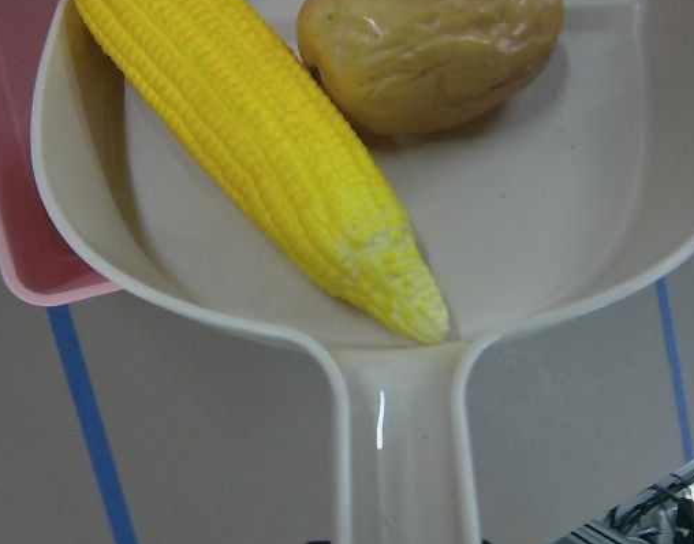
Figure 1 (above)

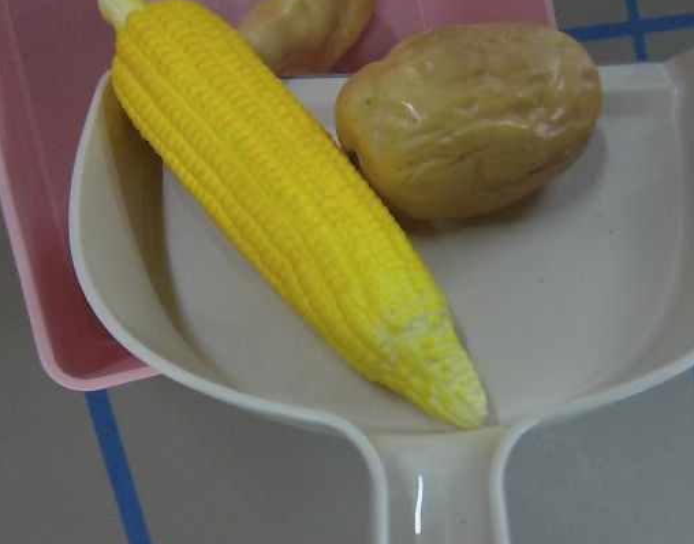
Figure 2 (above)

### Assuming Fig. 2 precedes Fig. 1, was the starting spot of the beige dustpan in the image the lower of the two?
yes

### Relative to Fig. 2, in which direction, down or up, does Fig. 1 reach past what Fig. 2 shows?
down

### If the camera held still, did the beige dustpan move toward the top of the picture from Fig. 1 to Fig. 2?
no

